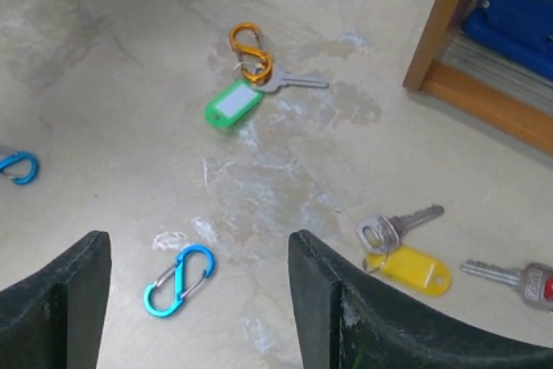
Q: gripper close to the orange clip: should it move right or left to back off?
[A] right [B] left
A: B
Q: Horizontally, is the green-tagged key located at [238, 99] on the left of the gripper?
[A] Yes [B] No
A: B
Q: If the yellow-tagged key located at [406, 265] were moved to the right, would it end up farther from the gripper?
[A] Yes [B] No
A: A
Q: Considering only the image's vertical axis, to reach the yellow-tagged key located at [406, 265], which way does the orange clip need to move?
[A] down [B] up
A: A
